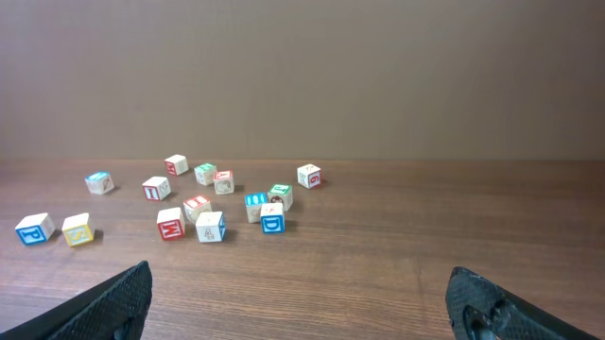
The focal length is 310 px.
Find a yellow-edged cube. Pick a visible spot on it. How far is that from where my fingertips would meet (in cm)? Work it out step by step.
Where the fingertips would meet: at (299, 281), depth ≈ 9.5 cm
Yellow-edged cube: at (78, 231), depth ≈ 42.0 cm
Forward = object depth - fingertip depth = 42.0 - 9.5 = 32.5 cm
Right of the fingertips ≈ -30.5 cm
Down from the fingertips ≈ 5.2 cm
Distance = √(forward² + right² + down²) = √(32.5² + (-30.5)² + 5.2²) = 44.9 cm
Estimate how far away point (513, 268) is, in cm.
33.8
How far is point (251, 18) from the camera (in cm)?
53.8
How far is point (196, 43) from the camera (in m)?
0.57
